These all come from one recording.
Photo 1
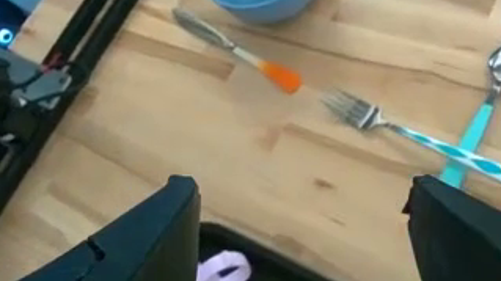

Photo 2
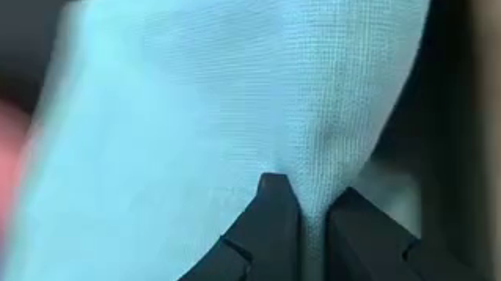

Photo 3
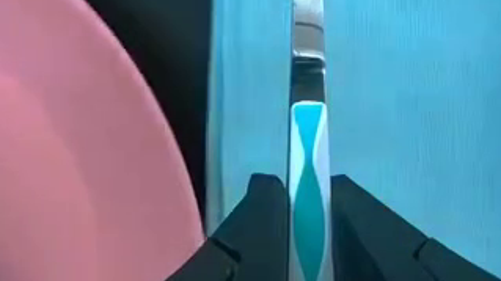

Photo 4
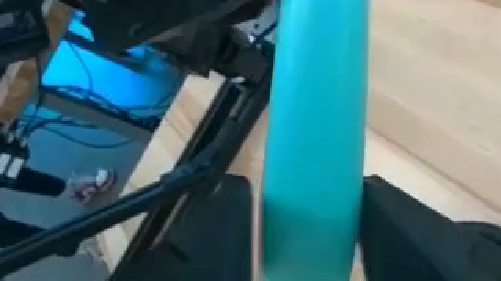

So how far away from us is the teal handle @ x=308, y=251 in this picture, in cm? It's 9.9 centimetres away.
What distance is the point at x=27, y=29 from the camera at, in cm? Depth: 15.9 centimetres.
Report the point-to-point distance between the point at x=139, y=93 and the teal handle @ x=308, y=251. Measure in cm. Best guess: 174.7 centimetres.
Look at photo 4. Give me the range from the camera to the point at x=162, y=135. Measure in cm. I'd estimate 75.1 centimetres.
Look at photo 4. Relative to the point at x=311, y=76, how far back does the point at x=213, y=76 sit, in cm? Something like 61.0 centimetres.
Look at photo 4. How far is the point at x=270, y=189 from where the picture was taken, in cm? It's about 9.9 centimetres away.
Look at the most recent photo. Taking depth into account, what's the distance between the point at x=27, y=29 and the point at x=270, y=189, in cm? Estimated: 10.5 centimetres.
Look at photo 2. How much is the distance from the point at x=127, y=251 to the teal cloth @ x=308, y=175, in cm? Around 8.9 centimetres, point to point.
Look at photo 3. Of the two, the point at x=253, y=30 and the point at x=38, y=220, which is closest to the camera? The point at x=253, y=30 is nearer the lens.
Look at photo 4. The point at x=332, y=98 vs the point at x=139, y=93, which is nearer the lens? Should be the point at x=332, y=98.
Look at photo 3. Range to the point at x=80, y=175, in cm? Approximately 17.2 centimetres.
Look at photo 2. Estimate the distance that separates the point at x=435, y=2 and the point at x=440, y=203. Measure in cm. They're about 6.4 centimetres apart.
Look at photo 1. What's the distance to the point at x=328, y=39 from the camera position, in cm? The depth is 57.2 centimetres.
